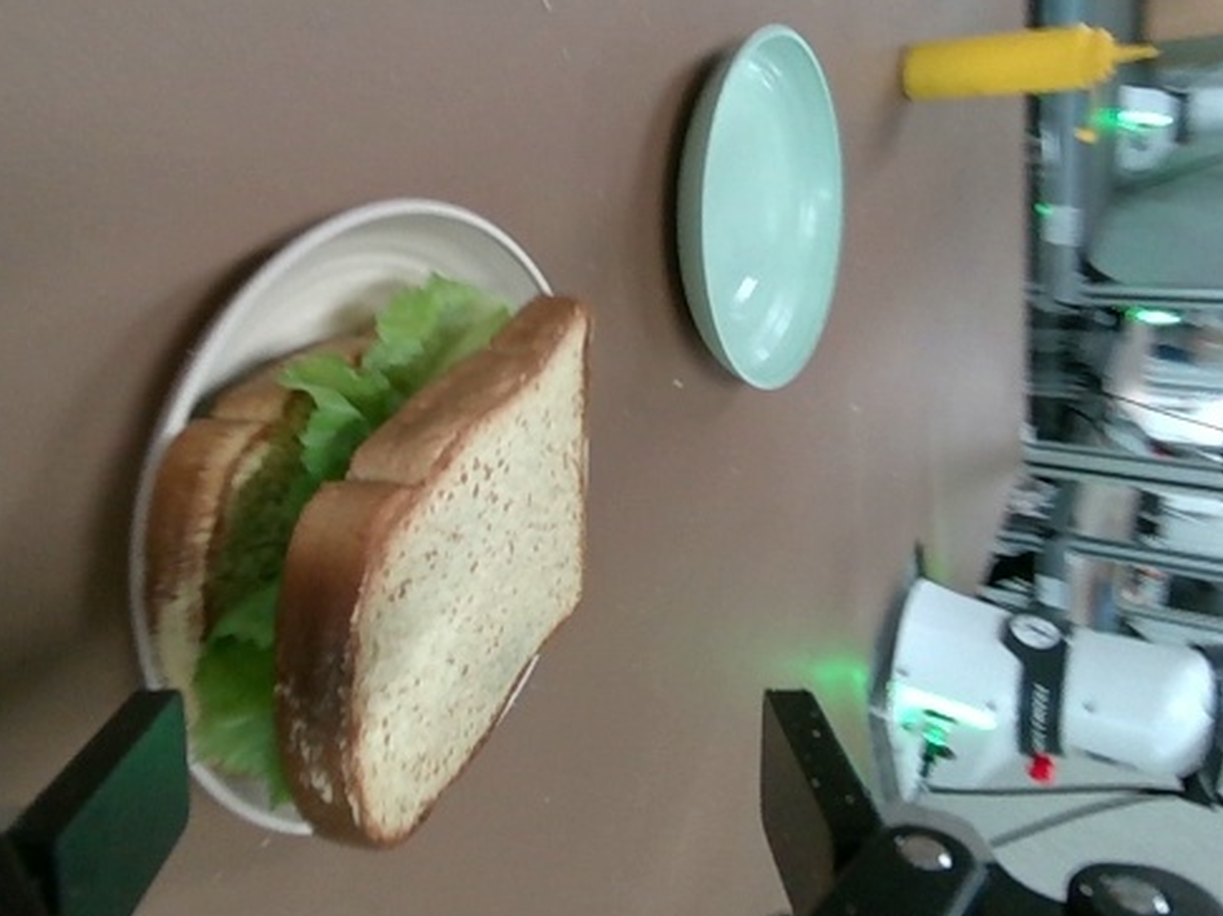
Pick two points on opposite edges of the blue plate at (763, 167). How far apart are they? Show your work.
Real span ≈ 19.7 cm
Edges: (759, 33), (759, 386)
Span in pixels = 386 - 33 = 353 px
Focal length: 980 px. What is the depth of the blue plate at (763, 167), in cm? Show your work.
Depth = focal length * real span / span in pixels = 980 * 19.7 / 353 = 54.7 cm
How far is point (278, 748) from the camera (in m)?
0.227
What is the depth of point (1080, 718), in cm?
84.3
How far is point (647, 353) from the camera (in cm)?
50.0
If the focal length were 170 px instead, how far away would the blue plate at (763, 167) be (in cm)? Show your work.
Depth = focal length * real span / span in pixels = 170 * 19.7 / 353 = 9.5 cm
